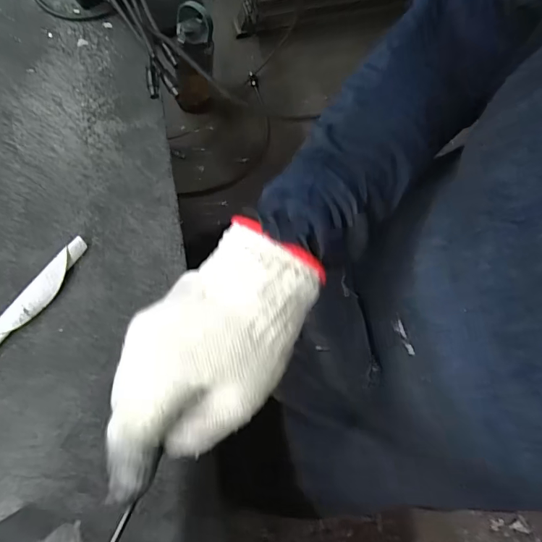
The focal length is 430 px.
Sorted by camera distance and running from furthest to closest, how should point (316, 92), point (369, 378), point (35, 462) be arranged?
point (316, 92), point (369, 378), point (35, 462)

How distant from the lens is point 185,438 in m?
0.242

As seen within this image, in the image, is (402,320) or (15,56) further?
(15,56)

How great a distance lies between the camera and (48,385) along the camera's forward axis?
0.319m

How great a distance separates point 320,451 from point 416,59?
1.208ft

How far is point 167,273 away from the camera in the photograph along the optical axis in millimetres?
357

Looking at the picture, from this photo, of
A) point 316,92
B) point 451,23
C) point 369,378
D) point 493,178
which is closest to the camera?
point 493,178

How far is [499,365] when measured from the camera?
0.248 m

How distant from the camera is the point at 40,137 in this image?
0.374 m

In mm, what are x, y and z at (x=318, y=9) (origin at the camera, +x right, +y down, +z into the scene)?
(170, -963, 1508)

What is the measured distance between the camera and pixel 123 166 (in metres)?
0.378

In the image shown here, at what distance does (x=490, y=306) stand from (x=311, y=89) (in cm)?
147.4

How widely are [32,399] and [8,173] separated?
202 mm

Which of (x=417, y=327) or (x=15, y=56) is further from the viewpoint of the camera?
(x=15, y=56)

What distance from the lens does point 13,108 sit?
375mm

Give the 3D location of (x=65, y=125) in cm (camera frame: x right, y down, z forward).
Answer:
(-20.2, -14.4, 38.2)

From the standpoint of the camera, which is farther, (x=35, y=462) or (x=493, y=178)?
(x=35, y=462)

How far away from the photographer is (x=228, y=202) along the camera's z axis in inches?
50.34

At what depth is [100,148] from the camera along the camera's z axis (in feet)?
1.251

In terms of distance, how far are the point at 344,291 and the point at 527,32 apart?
0.709 ft

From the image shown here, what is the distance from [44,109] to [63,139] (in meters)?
0.041

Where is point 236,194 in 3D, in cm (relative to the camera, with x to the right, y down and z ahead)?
(-11.1, -24.6, 130.2)

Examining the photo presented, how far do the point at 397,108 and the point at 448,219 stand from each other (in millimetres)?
79
